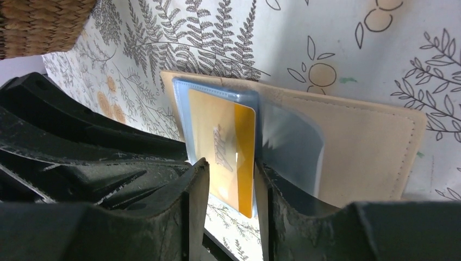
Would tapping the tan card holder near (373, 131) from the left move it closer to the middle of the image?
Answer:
No
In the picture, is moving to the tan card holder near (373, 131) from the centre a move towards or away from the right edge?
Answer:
Towards
